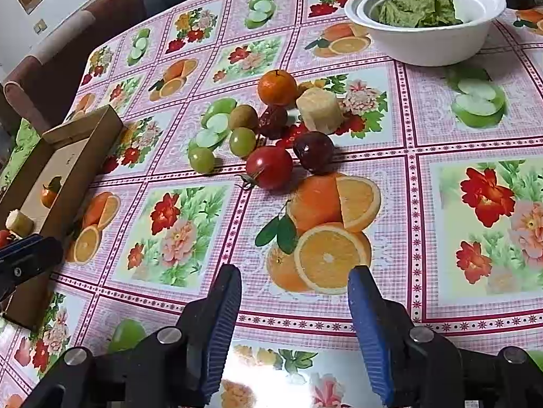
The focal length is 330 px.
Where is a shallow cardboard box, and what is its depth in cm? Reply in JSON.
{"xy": [76, 144], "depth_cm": 43.8}
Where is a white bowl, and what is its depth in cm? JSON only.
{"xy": [479, 2], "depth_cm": 23.4}
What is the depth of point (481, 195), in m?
0.178
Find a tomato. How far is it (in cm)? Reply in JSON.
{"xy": [270, 165], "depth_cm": 22.5}
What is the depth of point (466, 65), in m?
0.252
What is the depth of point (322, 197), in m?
0.222
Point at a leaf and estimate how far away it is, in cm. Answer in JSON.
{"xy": [264, 237], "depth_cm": 21.7}
